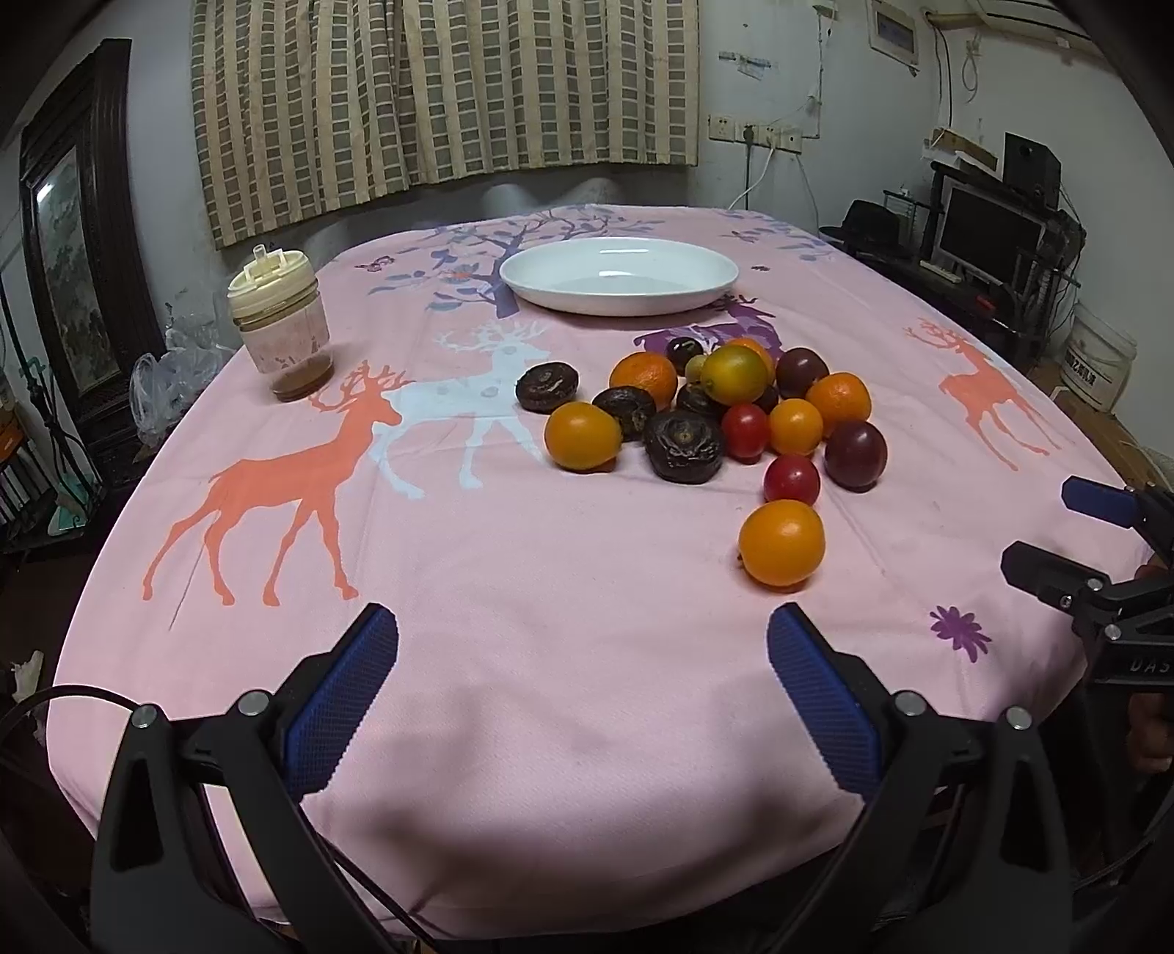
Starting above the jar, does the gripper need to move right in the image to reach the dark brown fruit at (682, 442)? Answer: Yes
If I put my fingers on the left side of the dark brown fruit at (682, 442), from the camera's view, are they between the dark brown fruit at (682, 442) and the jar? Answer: Yes
